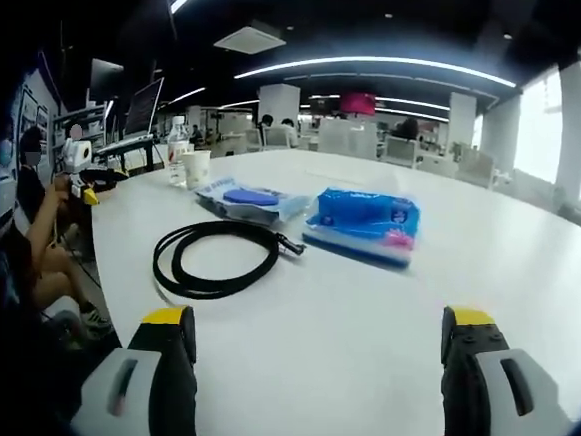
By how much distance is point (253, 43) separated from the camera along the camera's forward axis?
275.3cm

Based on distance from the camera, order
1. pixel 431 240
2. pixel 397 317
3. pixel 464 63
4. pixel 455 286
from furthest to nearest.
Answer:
pixel 464 63, pixel 431 240, pixel 455 286, pixel 397 317

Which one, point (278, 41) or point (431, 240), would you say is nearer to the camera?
point (431, 240)

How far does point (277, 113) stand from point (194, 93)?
97.59 inches

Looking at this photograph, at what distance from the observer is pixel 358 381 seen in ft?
0.331

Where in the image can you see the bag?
[250, 201]

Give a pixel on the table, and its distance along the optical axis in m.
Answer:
(375, 322), 0.147 m

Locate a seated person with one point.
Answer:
(41, 222)

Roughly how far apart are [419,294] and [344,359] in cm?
10.5

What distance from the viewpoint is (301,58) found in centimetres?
357.3

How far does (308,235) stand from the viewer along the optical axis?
0.264 meters

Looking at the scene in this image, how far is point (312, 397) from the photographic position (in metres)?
0.093

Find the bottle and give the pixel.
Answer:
(177,153)

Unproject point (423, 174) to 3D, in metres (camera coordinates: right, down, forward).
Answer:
(0.589, -0.197, 0.802)

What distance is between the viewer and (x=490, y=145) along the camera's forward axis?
314.6cm

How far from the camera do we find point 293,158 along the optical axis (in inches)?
37.48

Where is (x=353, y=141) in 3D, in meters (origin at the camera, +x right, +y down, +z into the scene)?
(0.489, -0.610, 1.556)

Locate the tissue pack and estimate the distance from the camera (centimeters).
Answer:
[364, 222], 24.3 centimeters

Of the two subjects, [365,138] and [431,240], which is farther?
[365,138]

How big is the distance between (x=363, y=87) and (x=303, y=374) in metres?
5.745

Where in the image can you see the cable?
[216, 257]

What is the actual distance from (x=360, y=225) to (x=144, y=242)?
292 mm

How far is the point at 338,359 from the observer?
0.119 m
